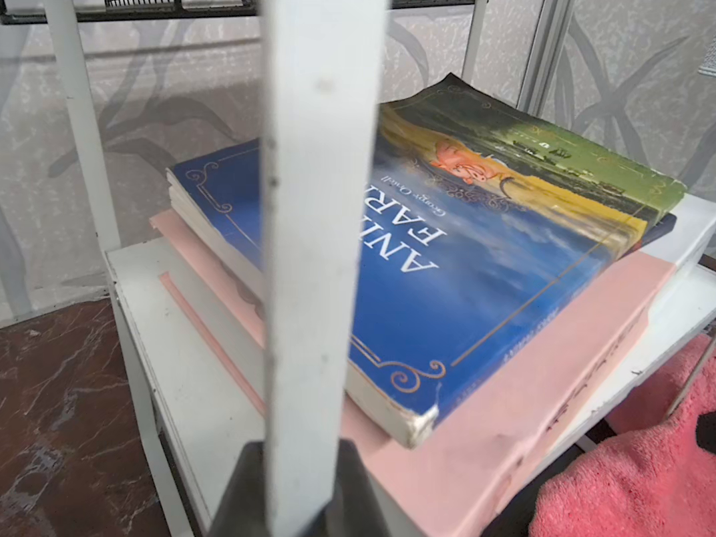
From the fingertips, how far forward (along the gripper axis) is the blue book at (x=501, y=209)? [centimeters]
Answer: Estimated 11.6 centimeters.
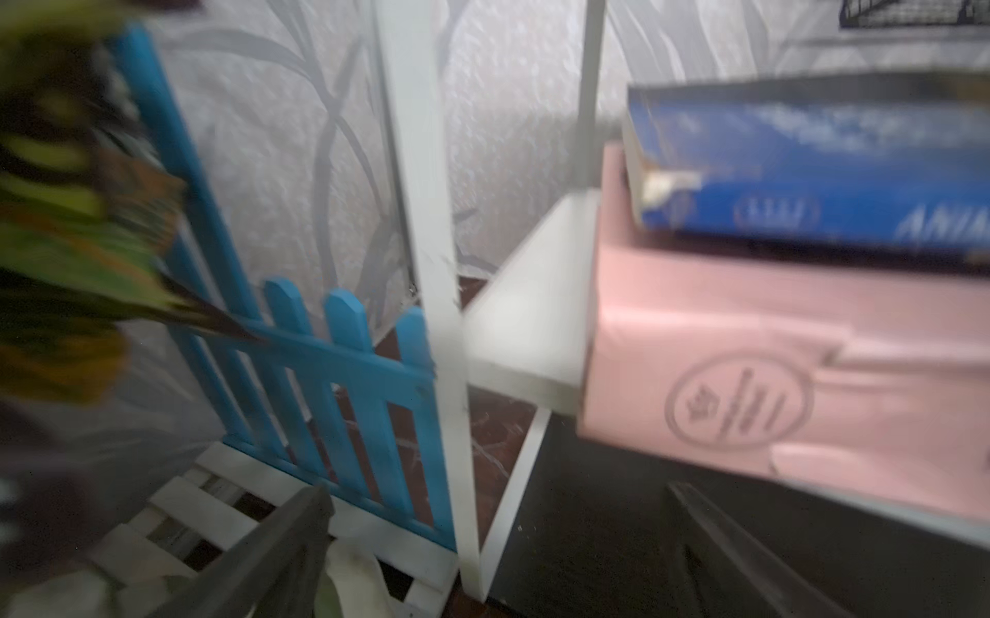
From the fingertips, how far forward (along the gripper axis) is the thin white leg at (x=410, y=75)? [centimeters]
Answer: Estimated 2.2 centimeters.
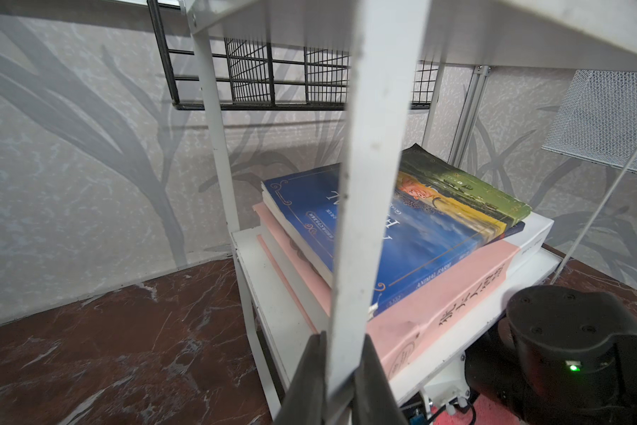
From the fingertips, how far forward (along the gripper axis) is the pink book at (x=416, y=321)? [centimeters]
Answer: Estimated 3.1 centimeters.
